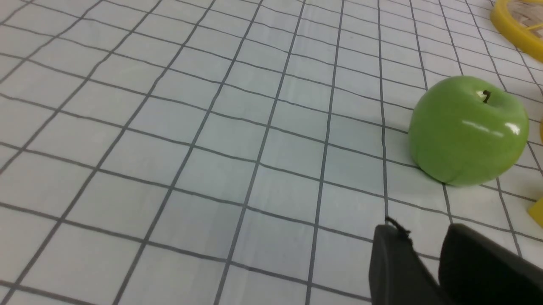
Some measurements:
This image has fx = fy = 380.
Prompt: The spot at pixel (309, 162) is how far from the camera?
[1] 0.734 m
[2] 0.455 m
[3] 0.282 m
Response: [3]

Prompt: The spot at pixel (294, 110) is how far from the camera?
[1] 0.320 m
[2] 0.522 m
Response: [1]

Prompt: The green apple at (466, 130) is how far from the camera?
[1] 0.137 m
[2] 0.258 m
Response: [2]

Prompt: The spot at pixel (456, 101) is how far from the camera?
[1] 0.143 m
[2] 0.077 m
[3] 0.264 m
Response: [3]

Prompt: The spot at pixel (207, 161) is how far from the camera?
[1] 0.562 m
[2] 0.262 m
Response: [2]

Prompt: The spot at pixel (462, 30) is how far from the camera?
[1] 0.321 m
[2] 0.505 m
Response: [2]

